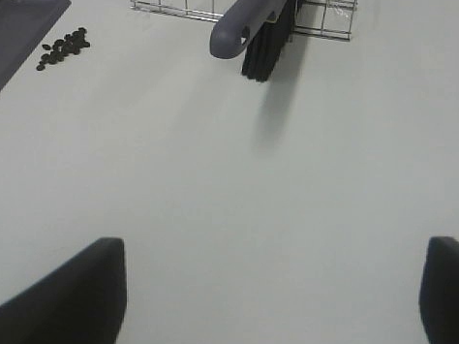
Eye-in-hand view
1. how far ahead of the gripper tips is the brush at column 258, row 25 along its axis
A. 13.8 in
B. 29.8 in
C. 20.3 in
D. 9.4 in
A.
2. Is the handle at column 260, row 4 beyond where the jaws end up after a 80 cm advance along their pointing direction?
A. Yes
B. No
B.
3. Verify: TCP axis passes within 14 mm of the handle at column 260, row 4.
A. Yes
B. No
B.
